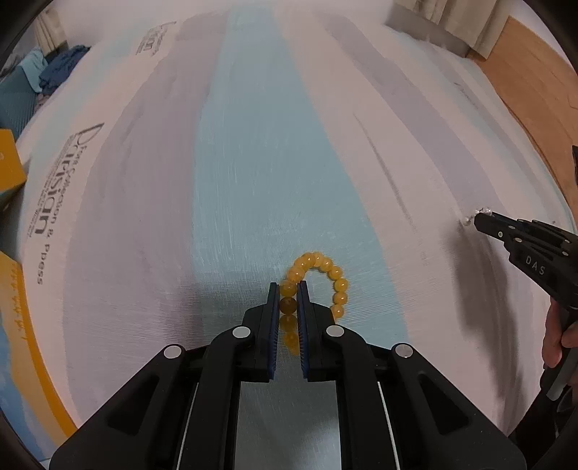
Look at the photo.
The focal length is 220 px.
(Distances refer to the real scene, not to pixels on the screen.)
Euclidean the spot at pixel [414, 299]–the spot at pixel [198, 366]: 0.165 m
depth order the spot at pixel [324, 166] vs the spot at pixel [198, 366] - farther: The spot at pixel [324, 166]
distance from camera to the spot at pixel [455, 350]: 0.139 m
